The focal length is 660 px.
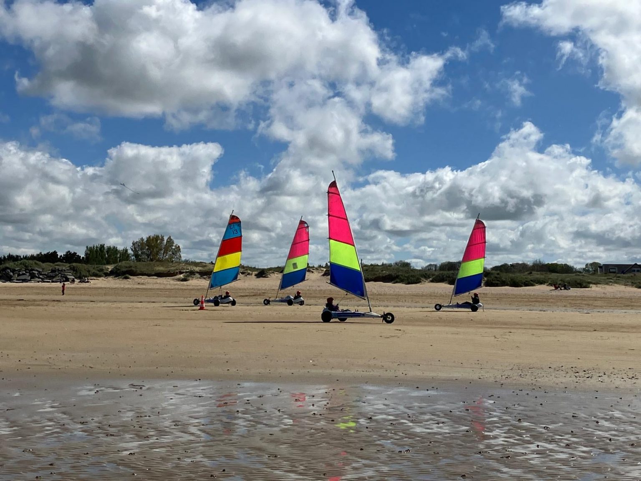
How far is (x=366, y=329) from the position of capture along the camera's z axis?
2033 centimetres

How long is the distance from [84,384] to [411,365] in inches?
245

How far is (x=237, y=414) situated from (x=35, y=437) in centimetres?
250

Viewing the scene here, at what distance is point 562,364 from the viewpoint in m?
13.8

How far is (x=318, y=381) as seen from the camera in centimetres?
1166

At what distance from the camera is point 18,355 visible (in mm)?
14297

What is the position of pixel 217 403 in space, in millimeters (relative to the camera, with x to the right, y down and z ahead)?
(-1474, 2326, 9492)

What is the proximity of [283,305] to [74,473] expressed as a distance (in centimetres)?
2790

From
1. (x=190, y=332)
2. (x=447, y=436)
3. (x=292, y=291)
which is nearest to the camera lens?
(x=447, y=436)

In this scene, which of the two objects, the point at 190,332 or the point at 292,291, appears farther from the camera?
the point at 292,291

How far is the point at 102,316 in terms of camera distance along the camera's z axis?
2423 cm

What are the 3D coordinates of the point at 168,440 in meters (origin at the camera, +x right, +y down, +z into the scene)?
(-1.68, 2.21, 7.33)

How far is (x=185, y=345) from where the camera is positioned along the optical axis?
15.9 metres

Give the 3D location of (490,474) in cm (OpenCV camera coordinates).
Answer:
(159, 220, 624)

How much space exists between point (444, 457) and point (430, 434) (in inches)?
37.7

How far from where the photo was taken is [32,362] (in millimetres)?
13328

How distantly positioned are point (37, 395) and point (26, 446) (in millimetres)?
3181

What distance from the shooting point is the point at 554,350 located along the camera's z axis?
15930 mm

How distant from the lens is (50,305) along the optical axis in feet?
102

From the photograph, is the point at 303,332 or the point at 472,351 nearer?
the point at 472,351

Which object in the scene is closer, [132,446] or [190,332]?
[132,446]

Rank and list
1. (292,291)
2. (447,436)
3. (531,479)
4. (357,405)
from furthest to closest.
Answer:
(292,291)
(357,405)
(447,436)
(531,479)

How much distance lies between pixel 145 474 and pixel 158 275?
5992 cm
